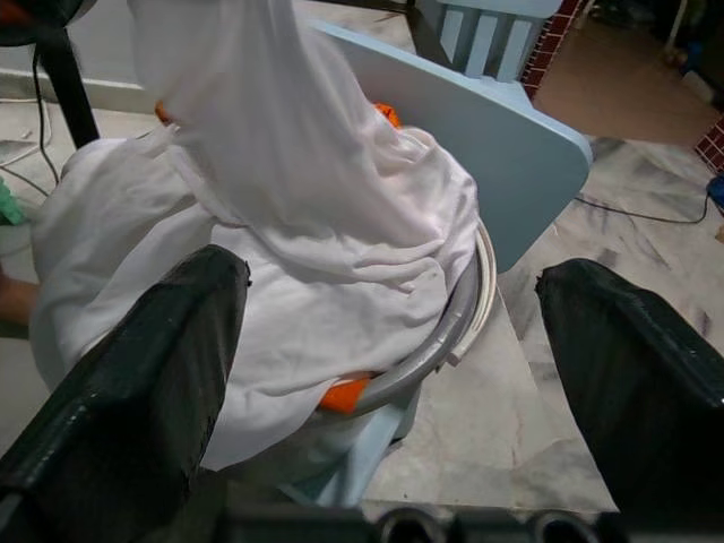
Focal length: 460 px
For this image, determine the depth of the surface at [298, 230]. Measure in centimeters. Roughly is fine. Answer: I'd say 32 cm.
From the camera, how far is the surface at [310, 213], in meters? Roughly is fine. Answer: 0.32 m or so.
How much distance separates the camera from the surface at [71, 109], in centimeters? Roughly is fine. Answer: Depth: 65 cm.
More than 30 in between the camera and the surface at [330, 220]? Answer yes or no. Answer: no
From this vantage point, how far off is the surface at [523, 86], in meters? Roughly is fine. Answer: I'd estimate 1.32 m.
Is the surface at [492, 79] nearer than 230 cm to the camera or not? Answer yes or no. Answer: yes
